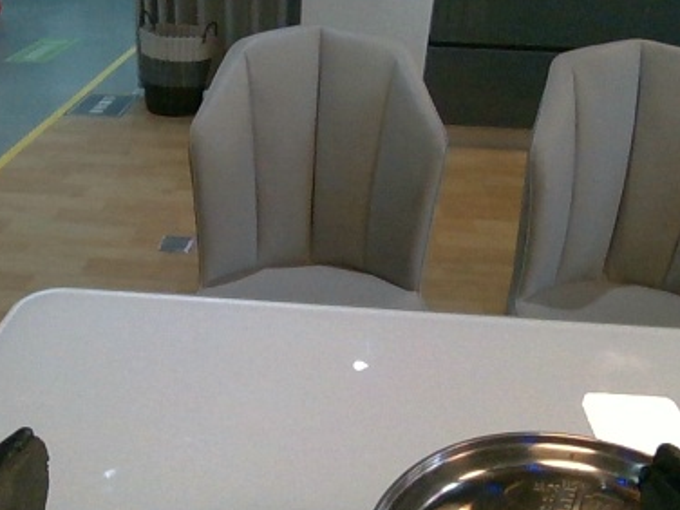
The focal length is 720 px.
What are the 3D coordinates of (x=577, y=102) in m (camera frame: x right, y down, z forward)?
(0.440, -0.282, 1.412)

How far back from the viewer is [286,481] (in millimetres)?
583

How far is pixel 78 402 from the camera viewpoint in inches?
25.94

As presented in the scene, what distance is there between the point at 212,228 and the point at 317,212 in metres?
0.23

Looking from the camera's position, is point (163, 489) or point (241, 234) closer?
point (163, 489)

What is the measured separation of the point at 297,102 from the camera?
1435 millimetres

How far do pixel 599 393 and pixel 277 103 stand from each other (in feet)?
2.97

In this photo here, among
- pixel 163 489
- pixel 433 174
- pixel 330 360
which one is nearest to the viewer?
pixel 163 489

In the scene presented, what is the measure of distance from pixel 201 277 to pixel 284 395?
0.84 metres

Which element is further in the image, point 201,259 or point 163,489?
point 201,259

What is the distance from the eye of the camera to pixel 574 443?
1.402 ft

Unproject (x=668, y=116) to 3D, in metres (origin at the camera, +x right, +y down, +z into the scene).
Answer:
(0.611, -0.256, 1.428)

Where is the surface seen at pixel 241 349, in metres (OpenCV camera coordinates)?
(-0.104, 0.100, 0.753)

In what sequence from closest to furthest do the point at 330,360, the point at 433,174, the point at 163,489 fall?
the point at 163,489
the point at 330,360
the point at 433,174

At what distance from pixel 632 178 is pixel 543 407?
921 mm

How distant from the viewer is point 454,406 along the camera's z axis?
689 mm

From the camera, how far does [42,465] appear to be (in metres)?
0.09

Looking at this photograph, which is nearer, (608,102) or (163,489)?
(163,489)

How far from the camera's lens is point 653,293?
5.026 ft

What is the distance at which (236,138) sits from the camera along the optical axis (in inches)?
55.44

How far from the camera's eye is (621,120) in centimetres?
144.0

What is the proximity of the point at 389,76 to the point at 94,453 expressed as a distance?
0.99 meters

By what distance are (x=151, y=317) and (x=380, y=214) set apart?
763 mm
